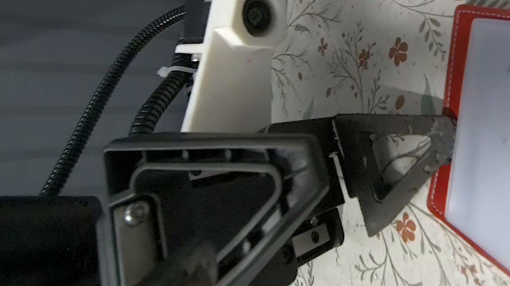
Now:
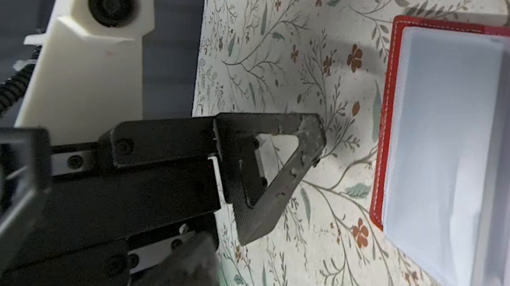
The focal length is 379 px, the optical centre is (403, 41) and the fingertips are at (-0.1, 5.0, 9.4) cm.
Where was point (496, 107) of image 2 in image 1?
out of view
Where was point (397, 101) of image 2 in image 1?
[463, 92]
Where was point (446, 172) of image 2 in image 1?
out of view
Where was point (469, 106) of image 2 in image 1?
out of view
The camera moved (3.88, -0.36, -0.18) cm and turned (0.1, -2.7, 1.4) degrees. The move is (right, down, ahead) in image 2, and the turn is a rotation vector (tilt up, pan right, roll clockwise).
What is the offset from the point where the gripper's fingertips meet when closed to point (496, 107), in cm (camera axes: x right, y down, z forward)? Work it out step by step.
Same point in image 1: out of view, so can't triangulate
Depth ~ 14.0 cm
Right of the camera ~ 3.5 cm
Down from the camera ~ 2.3 cm
From the fingertips = (right, down, depth) - fingertips = (3.5, 2.3, 14.0) - (-0.1, 5.0, 9.4) = (3.6, -2.7, 4.6) cm
If I closed now, would that point be between the fingertips? no
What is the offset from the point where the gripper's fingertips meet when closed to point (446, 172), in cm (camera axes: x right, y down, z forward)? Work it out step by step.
Same point in image 1: out of view, so can't triangulate
Depth ~ 15.6 cm
Right of the camera ~ 1.8 cm
Down from the camera ~ 5.1 cm
From the fingertips = (right, down, depth) - fingertips = (1.8, 5.1, 15.6) - (-0.1, 5.0, 9.4) = (1.9, 0.1, 6.2) cm
If I closed now, would that point be between the fingertips? no
